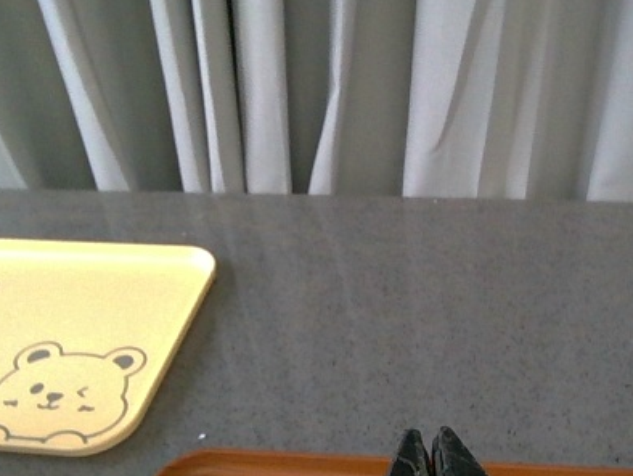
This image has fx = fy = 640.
what's the real distance pixel <487, 95> to pixel <45, 105>
Measure in metres.
~0.447 m

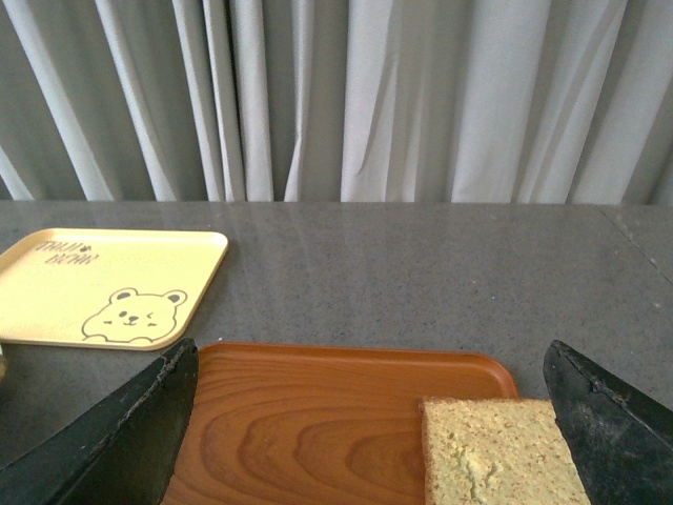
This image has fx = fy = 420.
what's the real distance pixel <310, 46> to pixel <327, 268>
Measure in metres.
~0.303 m

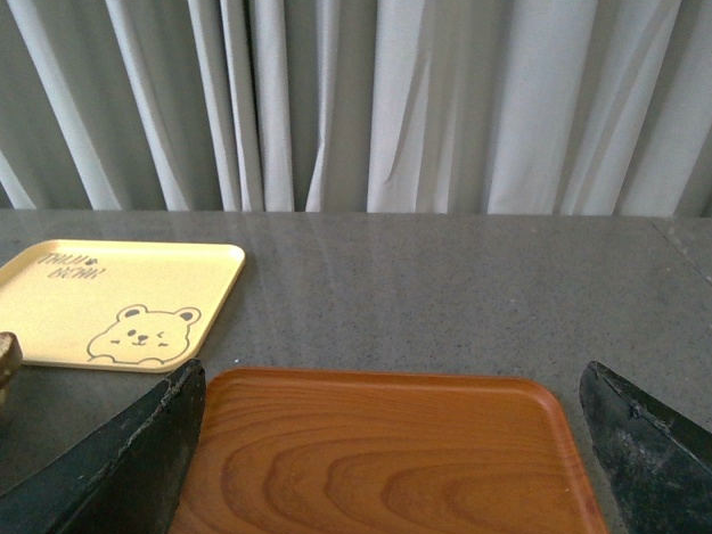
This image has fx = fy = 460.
what's the real distance pixel <646, 163> to pixel <147, 63>
Measure in metres.
~0.698 m

